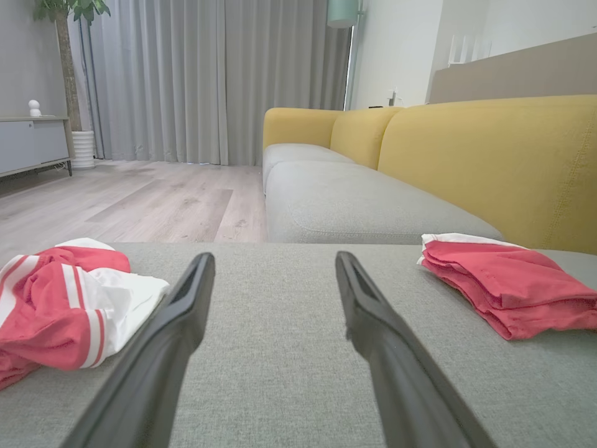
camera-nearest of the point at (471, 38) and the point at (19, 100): The point at (471, 38)
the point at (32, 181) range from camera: 2.26 m
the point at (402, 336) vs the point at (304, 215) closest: The point at (402, 336)
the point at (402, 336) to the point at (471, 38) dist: 2.24 m
